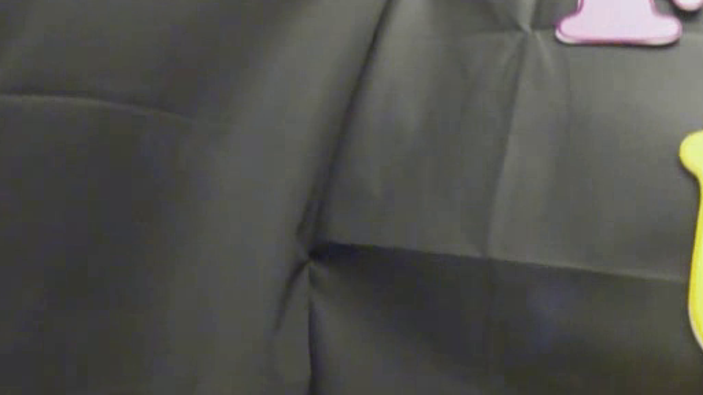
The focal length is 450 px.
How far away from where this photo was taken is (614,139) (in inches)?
19.65

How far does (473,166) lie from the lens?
619 millimetres

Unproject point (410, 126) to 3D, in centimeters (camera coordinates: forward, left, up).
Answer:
(72.4, -9.1, 13.4)

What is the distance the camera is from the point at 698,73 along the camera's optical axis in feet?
1.485

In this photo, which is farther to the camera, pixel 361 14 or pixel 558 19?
pixel 361 14

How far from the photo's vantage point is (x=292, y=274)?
69.0 cm

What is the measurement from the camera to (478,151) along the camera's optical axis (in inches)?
24.55

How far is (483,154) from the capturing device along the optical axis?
0.618 metres

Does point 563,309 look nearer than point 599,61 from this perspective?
Yes

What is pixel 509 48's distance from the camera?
0.674 m

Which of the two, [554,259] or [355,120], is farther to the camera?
[355,120]

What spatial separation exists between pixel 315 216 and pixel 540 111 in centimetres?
39.7

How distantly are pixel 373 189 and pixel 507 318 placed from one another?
12.54 inches

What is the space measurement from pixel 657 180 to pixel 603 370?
281 millimetres

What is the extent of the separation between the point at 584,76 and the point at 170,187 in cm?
60.3

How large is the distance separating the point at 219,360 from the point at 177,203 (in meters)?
0.250

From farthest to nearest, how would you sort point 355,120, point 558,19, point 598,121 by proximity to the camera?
point 355,120, point 558,19, point 598,121

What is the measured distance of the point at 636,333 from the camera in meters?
0.395

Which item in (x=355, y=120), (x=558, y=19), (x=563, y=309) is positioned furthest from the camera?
(x=355, y=120)

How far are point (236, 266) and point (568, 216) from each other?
1.527ft

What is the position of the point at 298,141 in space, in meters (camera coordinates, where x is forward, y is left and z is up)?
(0.729, 0.093, 0.106)

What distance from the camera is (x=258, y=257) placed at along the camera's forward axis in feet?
2.133

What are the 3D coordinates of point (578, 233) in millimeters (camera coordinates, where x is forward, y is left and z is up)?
(484, -277, -43)
